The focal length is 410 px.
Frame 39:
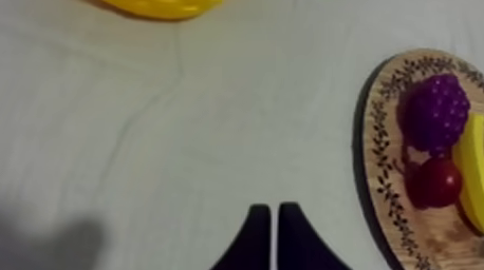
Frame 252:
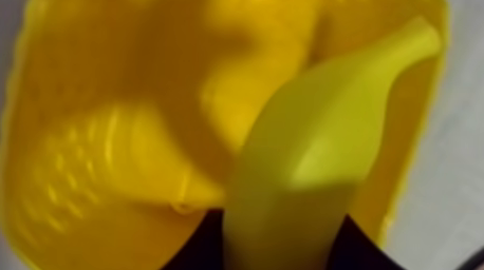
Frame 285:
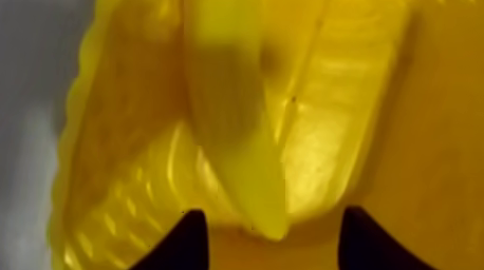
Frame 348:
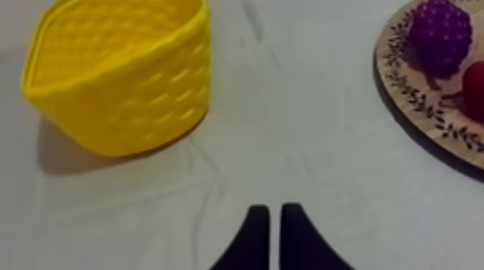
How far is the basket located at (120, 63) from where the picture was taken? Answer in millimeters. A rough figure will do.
In this image, the depth of the basket located at (120, 63) is roughly 312 mm.
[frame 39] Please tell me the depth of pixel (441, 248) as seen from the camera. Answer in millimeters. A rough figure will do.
From the lens, pixel (441, 248) is about 369 mm away.
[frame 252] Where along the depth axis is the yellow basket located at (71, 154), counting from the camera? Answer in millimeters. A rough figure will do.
The camera sees the yellow basket located at (71, 154) at a depth of 244 mm.
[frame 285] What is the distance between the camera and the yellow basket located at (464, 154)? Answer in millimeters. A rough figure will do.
From where the picture was taken, the yellow basket located at (464, 154) is about 184 mm away.
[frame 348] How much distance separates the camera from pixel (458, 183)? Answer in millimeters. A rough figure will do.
Pixel (458, 183) is at a depth of 302 mm.
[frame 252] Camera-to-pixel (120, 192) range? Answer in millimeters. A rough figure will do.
Pixel (120, 192) sits 286 mm from the camera.
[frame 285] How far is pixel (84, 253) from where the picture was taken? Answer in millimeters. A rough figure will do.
Pixel (84, 253) lies at roughly 159 mm from the camera.
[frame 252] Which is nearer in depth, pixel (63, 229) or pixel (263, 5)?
Comparing how far pixel (63, 229) and pixel (263, 5) are from the camera, the nearer is pixel (63, 229).
